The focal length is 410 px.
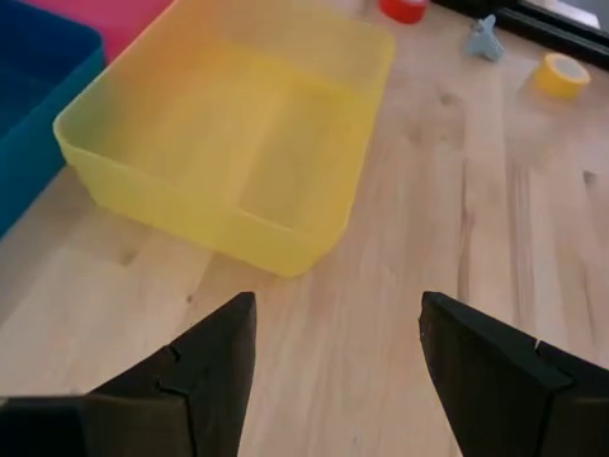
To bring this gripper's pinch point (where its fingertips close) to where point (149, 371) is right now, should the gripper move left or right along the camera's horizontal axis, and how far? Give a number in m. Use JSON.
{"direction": "left", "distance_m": 0.032}

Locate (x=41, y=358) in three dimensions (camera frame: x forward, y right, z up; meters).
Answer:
(0.226, -0.149, -0.073)

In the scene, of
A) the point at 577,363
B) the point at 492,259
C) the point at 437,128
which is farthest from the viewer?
the point at 437,128

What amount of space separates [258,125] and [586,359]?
1.074ft

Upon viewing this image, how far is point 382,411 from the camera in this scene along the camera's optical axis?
0.257 metres

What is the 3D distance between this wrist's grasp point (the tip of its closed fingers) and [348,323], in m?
0.182

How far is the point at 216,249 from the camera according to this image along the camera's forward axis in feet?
0.952

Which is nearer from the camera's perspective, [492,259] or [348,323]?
[348,323]

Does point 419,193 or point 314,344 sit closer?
point 314,344

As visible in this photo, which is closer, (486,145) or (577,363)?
(577,363)

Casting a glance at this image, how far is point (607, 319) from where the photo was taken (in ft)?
1.124

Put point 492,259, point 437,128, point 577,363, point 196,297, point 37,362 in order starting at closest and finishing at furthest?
point 577,363, point 37,362, point 196,297, point 492,259, point 437,128

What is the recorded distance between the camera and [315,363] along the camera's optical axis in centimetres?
26.3

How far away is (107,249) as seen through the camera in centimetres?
27.1

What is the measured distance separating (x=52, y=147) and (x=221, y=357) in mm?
262

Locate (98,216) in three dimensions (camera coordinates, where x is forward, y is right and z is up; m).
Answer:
(0.283, -0.144, 0.008)

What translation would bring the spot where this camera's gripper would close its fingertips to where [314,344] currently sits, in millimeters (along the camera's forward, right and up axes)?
(161, -2, -56)

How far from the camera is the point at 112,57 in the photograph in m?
0.306

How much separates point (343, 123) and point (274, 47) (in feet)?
0.347

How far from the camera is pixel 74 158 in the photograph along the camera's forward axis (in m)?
0.237

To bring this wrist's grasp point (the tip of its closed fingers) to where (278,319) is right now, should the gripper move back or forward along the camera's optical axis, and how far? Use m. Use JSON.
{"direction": "forward", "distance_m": 0.164}

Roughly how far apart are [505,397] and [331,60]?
38.9 cm

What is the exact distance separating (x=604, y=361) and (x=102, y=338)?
1.194ft

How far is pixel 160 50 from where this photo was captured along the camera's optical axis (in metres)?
0.325

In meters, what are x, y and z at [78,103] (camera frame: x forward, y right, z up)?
(0.247, -0.138, 0.076)

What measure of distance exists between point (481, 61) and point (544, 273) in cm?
30.4

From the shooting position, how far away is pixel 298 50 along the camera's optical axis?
408mm
